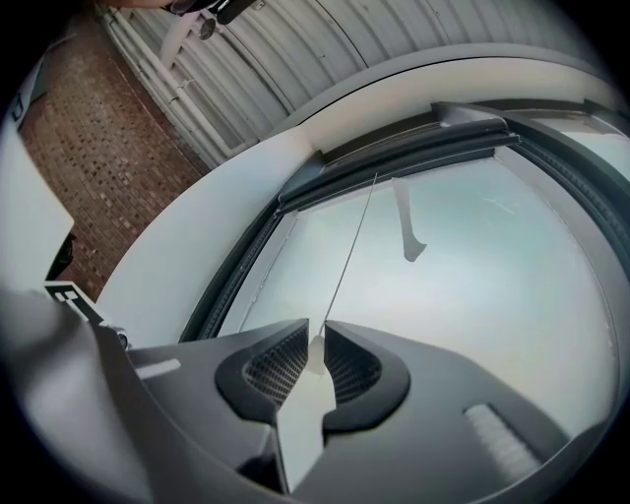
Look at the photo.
1. camera to the spot at column 317, row 260 distance pls
Approx. 14.6 inches
2. What's the z-distance of the spot at column 451, row 235 from the camera?
Approx. 8.4 inches
3. Please report the distance between the lens and the spot at column 255, row 266.
Approx. 17.2 inches
4. Distance, the spot at column 228, row 125 to the spot at column 255, row 266?
Approx. 71.1 inches
5. Need depth of the spot at column 318, row 301 from the camera.
Approx. 11.3 inches
6. Estimate how far from the lens the spot at column 228, row 125 is.
Approx. 48.3 inches
7. Ranking the spot at column 311, row 188 and the spot at column 443, row 190 by distance from the camera, which comes out farther?
The spot at column 311, row 188
